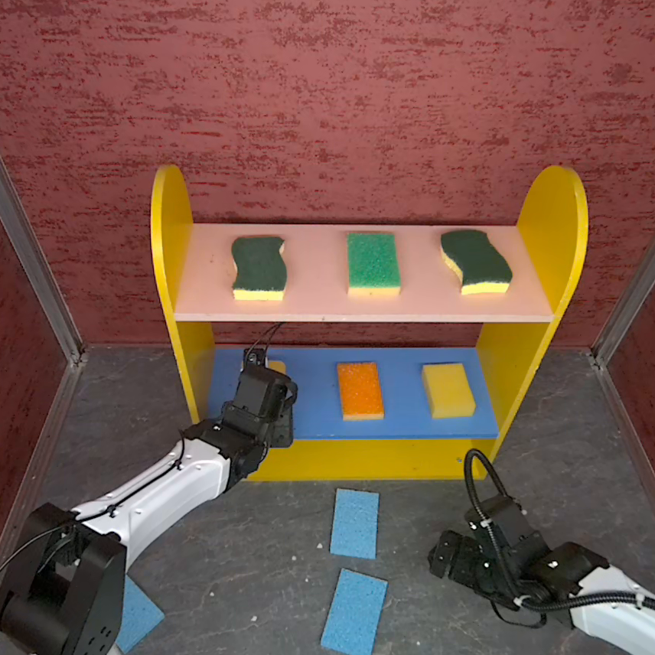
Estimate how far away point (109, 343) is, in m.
1.260
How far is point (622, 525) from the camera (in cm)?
97.4
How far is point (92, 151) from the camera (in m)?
0.926
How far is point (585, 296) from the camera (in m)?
1.161
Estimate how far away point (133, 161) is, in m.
0.933
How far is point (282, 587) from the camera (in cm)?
90.2
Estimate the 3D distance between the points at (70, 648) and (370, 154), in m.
0.822
